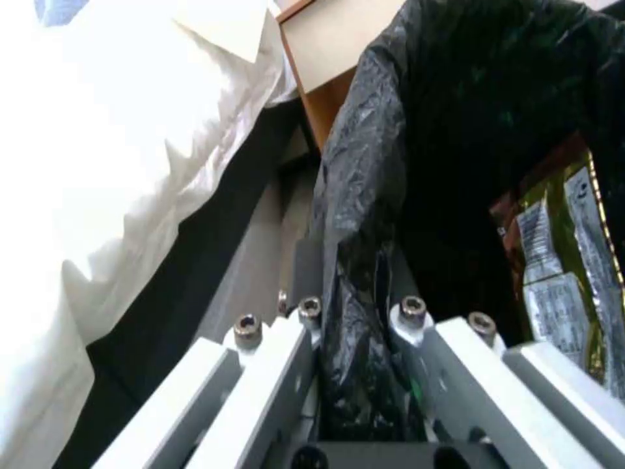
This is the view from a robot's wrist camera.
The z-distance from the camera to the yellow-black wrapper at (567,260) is 0.185 m.
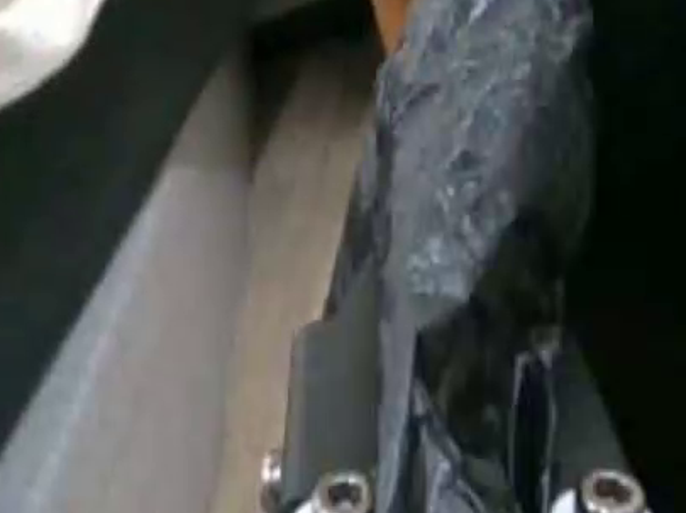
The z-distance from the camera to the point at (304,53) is 1.244 m.
